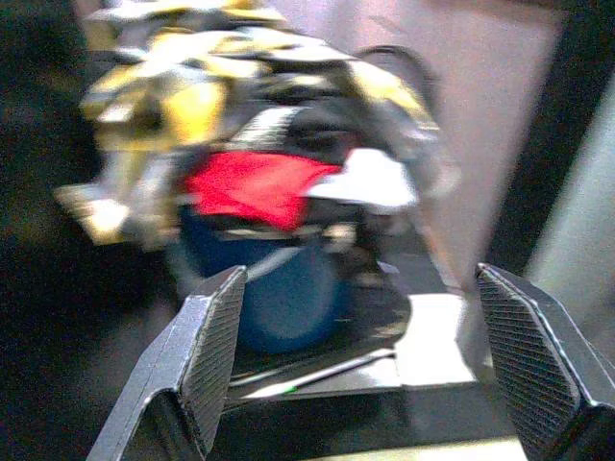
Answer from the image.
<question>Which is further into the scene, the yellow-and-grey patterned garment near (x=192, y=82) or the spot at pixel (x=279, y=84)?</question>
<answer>The spot at pixel (x=279, y=84)</answer>
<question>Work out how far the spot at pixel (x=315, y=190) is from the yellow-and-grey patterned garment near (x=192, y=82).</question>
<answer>13.9 centimeters</answer>
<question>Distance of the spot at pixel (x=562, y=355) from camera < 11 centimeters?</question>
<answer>Yep</answer>
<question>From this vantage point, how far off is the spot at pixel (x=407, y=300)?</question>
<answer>69.5 centimeters</answer>
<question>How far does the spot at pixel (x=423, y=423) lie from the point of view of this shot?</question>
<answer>88.3 centimeters</answer>
